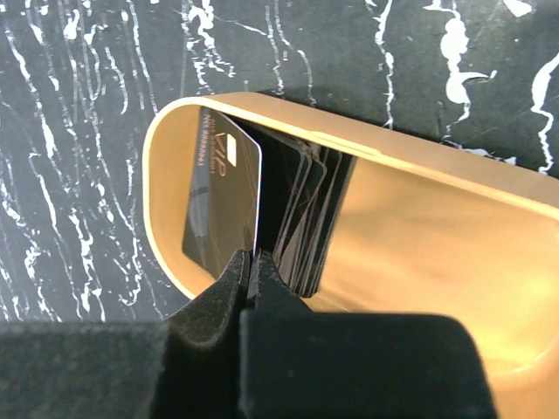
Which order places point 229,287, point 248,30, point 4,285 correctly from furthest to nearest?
point 4,285
point 248,30
point 229,287

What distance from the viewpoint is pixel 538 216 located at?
0.444 feet

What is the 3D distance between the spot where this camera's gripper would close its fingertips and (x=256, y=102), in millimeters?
63

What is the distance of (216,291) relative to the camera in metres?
0.097

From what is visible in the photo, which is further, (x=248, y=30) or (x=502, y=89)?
(x=248, y=30)

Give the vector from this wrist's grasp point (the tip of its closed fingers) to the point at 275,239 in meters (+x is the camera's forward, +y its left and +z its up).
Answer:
(0.013, -0.009, 0.006)

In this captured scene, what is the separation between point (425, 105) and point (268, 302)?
10.2cm

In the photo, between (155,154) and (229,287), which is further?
(155,154)

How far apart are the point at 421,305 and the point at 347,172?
0.227ft

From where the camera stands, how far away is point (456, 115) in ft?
0.463

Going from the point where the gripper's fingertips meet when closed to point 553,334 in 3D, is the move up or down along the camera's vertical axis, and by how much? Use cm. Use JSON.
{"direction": "down", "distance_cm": 2.9}

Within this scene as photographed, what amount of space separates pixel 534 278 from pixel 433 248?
3.7 cm

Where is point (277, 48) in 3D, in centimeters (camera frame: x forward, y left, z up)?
(17.0, 0.1, 7.2)

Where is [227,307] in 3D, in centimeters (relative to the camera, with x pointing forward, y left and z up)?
(8.5, 1.2, -2.2)

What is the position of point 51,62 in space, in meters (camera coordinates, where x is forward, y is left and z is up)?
(0.266, 0.163, 0.105)

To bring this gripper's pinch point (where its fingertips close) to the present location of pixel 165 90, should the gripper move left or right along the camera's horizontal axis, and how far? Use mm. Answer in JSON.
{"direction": "left", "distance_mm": 55}

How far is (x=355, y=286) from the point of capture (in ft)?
0.615

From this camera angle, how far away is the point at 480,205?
0.144 m

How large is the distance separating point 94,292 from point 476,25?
356mm

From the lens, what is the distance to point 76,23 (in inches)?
9.36

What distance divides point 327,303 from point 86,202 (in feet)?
0.716

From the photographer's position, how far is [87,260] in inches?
13.23

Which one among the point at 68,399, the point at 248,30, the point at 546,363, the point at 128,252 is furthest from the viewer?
the point at 128,252

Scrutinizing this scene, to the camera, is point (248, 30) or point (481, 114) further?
point (248, 30)

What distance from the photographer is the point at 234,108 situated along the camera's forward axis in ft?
0.468

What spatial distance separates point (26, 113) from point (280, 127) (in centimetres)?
27.8

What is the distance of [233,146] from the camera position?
0.151m
